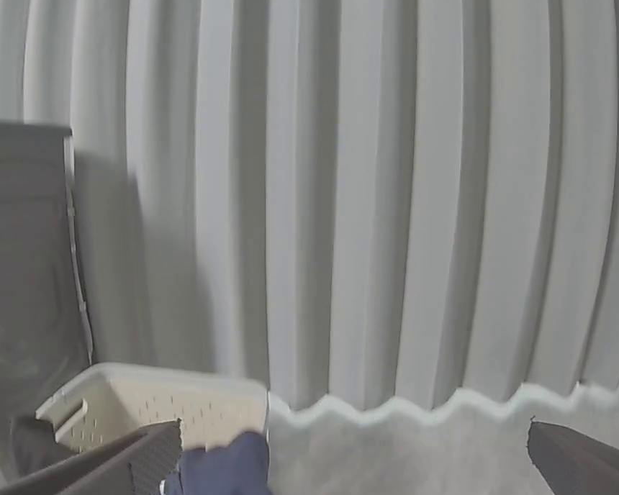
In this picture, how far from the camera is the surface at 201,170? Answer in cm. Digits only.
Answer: 101.7
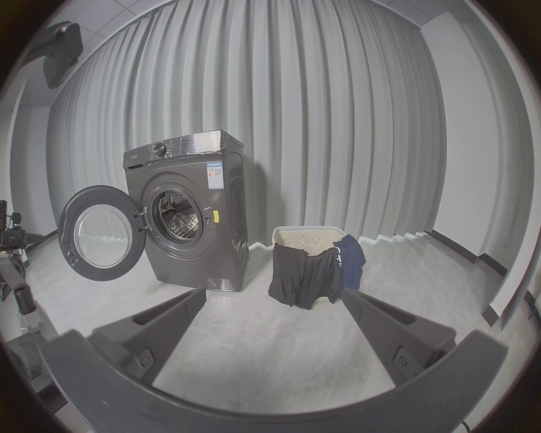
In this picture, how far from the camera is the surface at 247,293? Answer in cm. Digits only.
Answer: 78.8
